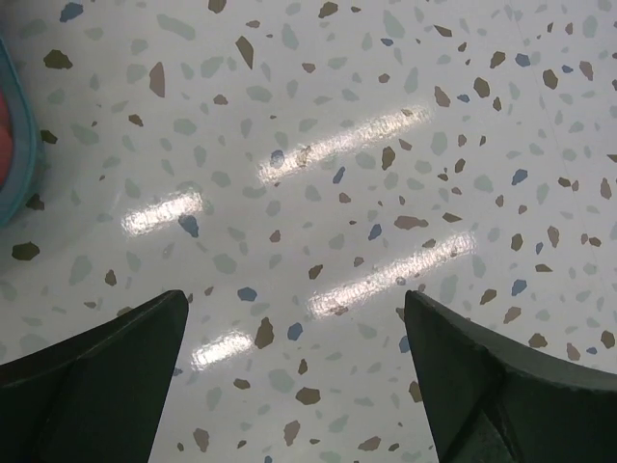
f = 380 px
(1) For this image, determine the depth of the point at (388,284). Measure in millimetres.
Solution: Approximately 331 millimetres.
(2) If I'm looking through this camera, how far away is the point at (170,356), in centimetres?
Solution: Approximately 13 centimetres.
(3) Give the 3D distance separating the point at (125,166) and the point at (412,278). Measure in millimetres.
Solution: Approximately 256 millimetres.
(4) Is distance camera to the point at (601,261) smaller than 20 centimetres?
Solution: No.
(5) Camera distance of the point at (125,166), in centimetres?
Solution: Approximately 29 centimetres.
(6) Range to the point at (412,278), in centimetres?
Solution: Approximately 33 centimetres.
